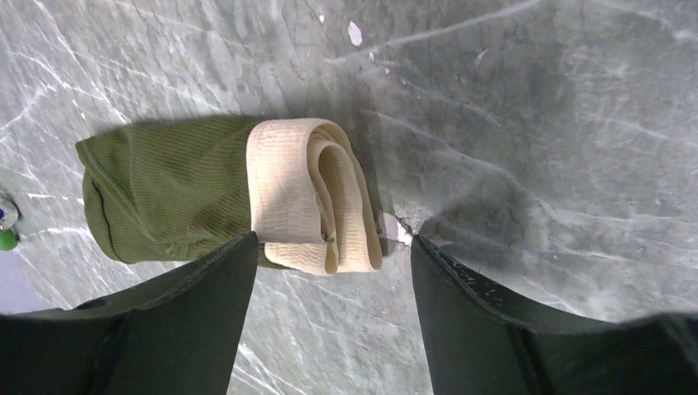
Q1. If the hand keeps moving straight where it points, how far until the fingertips are level with the green cloth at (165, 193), in centimeters? Reply in plain English.
A1. Looking down the gripper's axis, the fingertips are behind the green cloth by 5 centimeters.

Q2. How much lateral travel brings the tool tip in line with the green cloth, in centimeters? Reply in plain English.
A2. The lateral shift required before the jaws line up with the green cloth is 10 centimeters left.

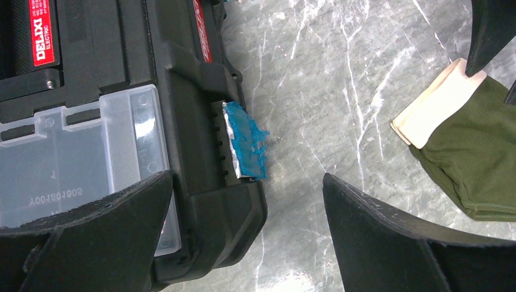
Q3. If the hand keeps moving straight where it points, how far until the fingertips are level with the green fabric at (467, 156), in centimeters? Reply in plain English.
A3. Looking down the gripper's axis, the fingertips are behind the green fabric by 12 centimeters.

Q4. How much lateral travel brings the tool tip in line with the green fabric, in centimeters? Reply in plain English.
A4. The lateral shift required before the jaws line up with the green fabric is 27 centimeters right.

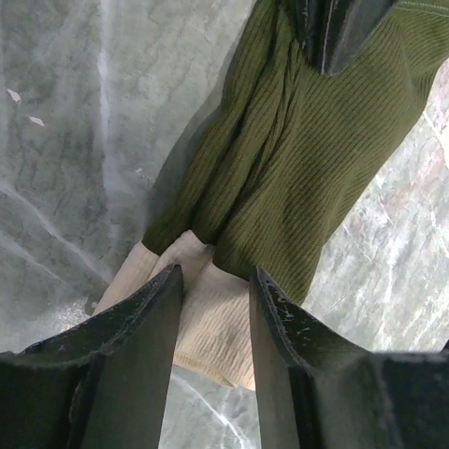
Q5. If the hand keeps moving straight where it points, how far until the fingertips are level with the green cloth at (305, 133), in centimeters? Reply in plain English.
A5. Looking down the gripper's axis, the fingertips are behind the green cloth by 5 centimeters.

Q6. How much lateral travel brings the tool tip in line with the green cloth, in centimeters? Reply in plain English.
A6. The lateral shift required before the jaws line up with the green cloth is 3 centimeters right.

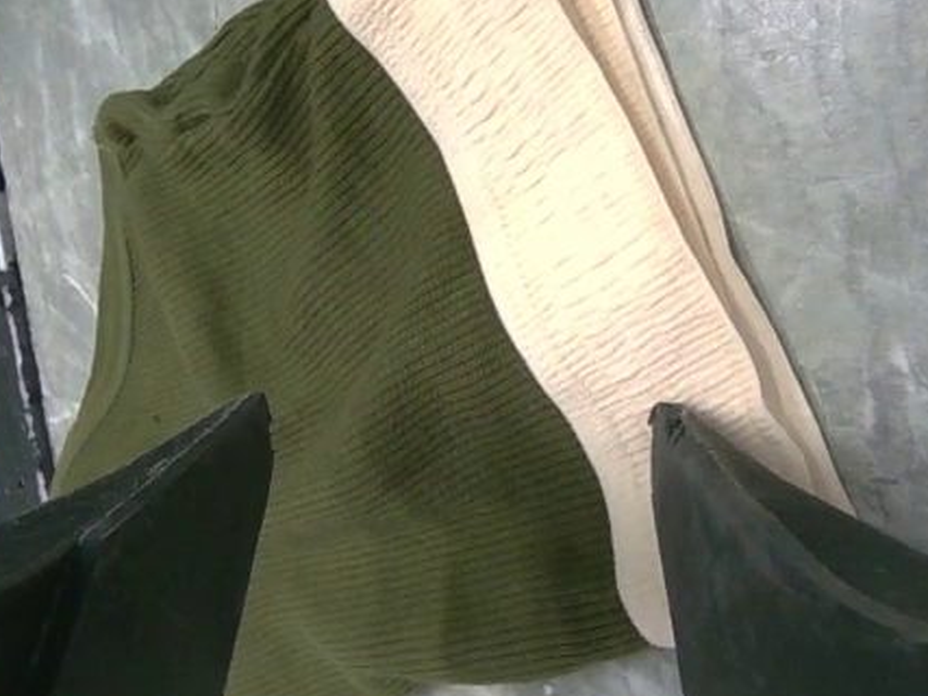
Q7. If the hand keeps moving straight where it points, how far until the fingertips are level with the green cloth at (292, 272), in centimeters? Reply in plain English.
A7. Looking down the gripper's axis, the fingertips are behind the green cloth by 5 centimeters.

Q8. How much lateral travel brings the tool tip in line with the green cloth, in centimeters? Reply in plain English.
A8. The lateral shift required before the jaws line up with the green cloth is 4 centimeters left.

